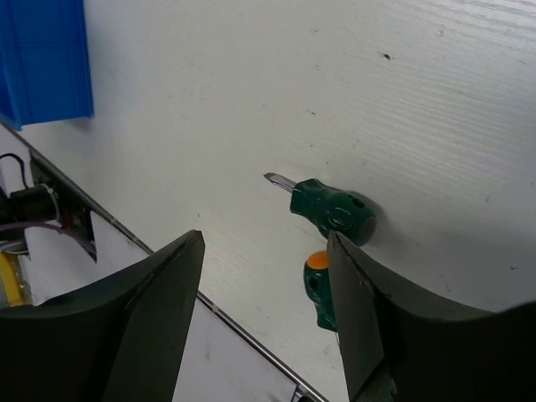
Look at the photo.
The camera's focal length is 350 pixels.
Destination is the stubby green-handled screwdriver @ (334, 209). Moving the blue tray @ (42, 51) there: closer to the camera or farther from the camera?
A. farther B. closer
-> B
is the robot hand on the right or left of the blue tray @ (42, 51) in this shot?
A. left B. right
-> B
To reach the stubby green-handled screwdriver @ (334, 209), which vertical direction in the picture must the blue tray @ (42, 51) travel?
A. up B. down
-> B
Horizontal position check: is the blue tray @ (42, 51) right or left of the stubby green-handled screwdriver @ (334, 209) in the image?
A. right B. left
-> B
